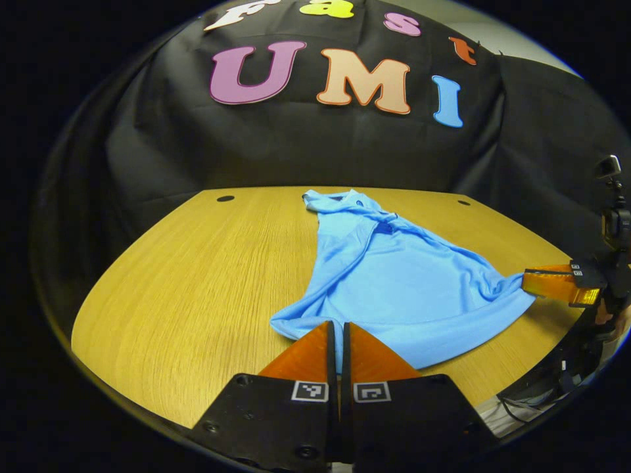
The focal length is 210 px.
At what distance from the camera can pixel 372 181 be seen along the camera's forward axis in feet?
2.273

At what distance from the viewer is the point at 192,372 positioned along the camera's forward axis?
0.428ft

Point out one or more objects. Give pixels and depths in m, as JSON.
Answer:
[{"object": "worktop", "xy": [185, 276], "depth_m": 0.261}]

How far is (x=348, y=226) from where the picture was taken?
0.385m

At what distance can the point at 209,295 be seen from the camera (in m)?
0.231

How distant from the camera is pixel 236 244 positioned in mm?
345

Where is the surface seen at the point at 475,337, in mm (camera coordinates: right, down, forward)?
(157, 117, 141)

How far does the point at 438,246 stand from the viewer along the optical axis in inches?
12.61

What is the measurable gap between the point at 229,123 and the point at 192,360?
712 millimetres

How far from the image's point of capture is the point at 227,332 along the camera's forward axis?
184 millimetres

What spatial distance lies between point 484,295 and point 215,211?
587 mm

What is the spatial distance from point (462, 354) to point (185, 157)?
875 millimetres

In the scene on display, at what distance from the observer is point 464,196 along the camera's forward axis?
0.708 meters

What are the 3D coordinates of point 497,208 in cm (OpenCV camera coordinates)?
(73.9, -14.1, 61.9)

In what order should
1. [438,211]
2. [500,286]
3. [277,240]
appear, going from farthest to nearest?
1. [438,211]
2. [277,240]
3. [500,286]

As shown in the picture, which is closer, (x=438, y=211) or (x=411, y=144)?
(x=438, y=211)

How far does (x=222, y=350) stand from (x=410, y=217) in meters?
0.480
